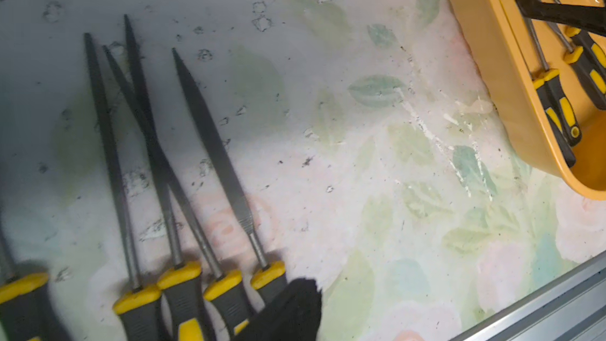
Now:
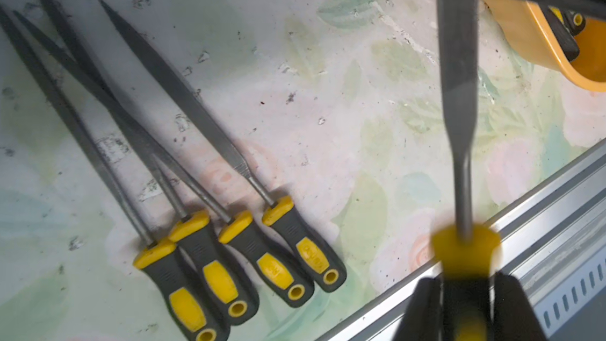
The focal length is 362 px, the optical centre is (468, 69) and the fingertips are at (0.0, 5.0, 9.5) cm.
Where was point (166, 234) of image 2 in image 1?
[154, 280]
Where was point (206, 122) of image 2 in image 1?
[226, 171]
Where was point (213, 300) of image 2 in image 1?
out of view
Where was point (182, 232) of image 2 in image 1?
[171, 280]
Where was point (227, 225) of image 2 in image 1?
[216, 281]
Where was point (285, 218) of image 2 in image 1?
[273, 284]
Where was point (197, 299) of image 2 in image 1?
out of view
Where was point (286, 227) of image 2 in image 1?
[272, 294]
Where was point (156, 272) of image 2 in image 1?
[131, 320]
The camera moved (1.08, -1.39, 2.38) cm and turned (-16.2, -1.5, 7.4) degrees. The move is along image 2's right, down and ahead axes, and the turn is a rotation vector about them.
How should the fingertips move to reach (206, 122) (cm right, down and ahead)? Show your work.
In image 1: (226, 171)
Lens distortion: small
Without the rotation = (226, 171) rotated by (16.2, 1.5, -7.4) degrees = (258, 93)
Parallax in x = 258 - 206 = 52 px
Pixels from centre = 258 - 468 = -210 px
Depth = (focal length · move right - pixels from centre · move ahead) / parallax = (362 · 1.08 - (-210) · 2.38) / 52 = (390.96 - (-499.8)) / 52 = 890.76 / 52 = 17.1 cm
Right of the camera ≈ -12.4 cm
Down from the camera ≈ 2.3 cm
Offset = (right, down, depth) - fingertips = (-12.4, 2.3, 17.1) - (0.0, 5.0, 9.5) = (-12.4, -2.7, 7.6) cm
Between the fingers? no
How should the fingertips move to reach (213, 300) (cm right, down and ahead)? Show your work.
In image 1: out of view, so can't triangulate
Depth ≈ 18.4 cm
Right of the camera ≈ -13.0 cm
Down from the camera ≈ 11.0 cm
Offset = (right, down, depth) - fingertips = (-13.0, 11.0, 18.4) - (0.0, 5.0, 9.5) = (-13.0, 6.0, 8.9) cm
Between the fingers? no
